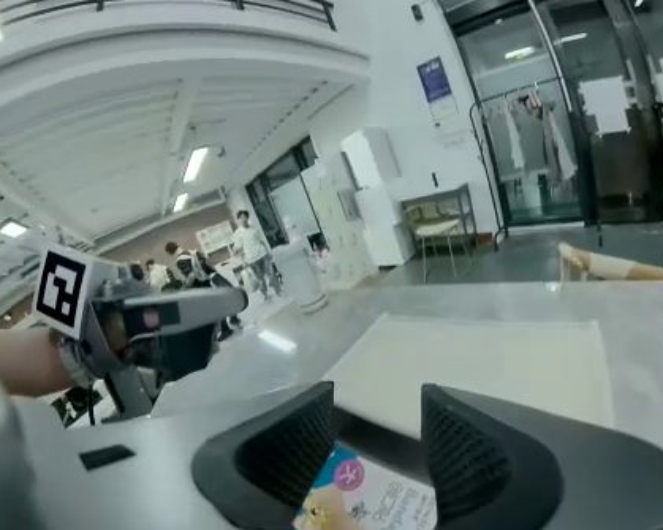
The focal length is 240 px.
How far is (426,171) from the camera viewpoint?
8.294 feet

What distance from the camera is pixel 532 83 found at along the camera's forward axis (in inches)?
59.09

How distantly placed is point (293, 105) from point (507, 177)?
314.2 cm

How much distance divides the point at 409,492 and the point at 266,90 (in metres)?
3.53

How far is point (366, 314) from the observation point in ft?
1.67

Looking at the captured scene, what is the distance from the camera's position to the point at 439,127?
7.202 ft

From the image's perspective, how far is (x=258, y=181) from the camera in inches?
195.41

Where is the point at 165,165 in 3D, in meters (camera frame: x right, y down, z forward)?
(-2.583, -1.500, 3.300)

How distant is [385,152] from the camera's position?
2.63 meters

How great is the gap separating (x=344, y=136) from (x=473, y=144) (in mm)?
1790

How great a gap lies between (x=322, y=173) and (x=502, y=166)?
7.411 feet

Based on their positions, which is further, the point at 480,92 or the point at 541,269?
the point at 480,92

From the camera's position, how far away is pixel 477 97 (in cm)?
195.4

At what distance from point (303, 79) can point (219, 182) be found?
296.0 cm

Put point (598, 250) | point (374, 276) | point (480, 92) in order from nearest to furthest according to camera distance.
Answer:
point (598, 250), point (480, 92), point (374, 276)

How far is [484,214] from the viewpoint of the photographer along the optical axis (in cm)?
223.0

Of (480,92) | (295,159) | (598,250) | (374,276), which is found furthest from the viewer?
(295,159)

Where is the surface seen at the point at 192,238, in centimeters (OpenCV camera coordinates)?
(-304.7, -58.4, 504.5)

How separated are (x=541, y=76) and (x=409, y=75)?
1391 mm

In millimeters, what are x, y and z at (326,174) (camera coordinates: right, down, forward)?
(-85, -1202, 3134)

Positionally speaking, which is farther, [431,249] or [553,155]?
[431,249]

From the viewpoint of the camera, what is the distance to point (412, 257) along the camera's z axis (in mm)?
2806
